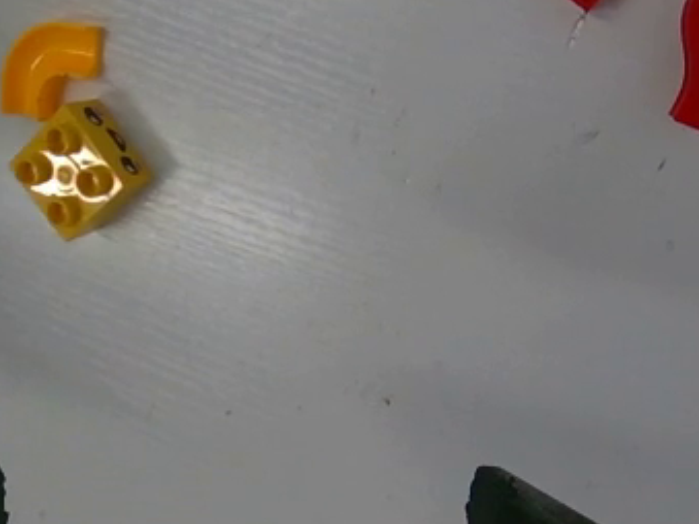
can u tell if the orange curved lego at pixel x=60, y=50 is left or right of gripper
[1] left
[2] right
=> [1]
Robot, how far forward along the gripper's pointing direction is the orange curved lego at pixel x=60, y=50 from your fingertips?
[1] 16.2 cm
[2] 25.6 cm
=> [1]
